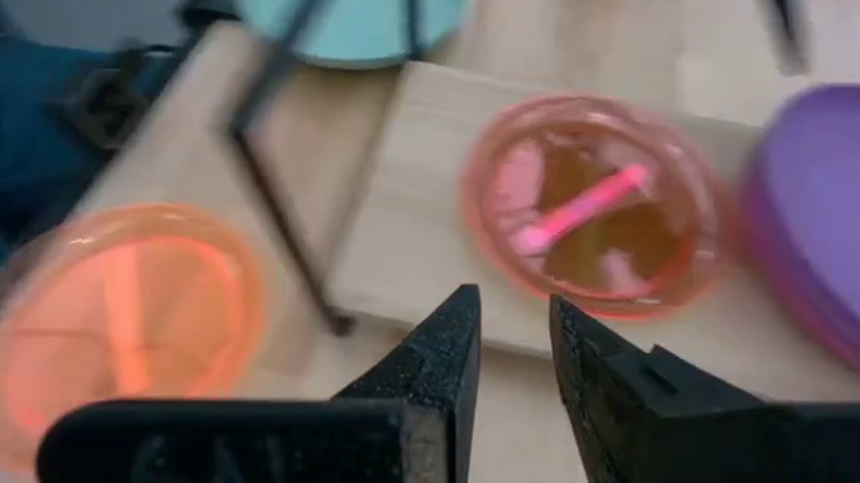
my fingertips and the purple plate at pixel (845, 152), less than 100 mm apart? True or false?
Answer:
false
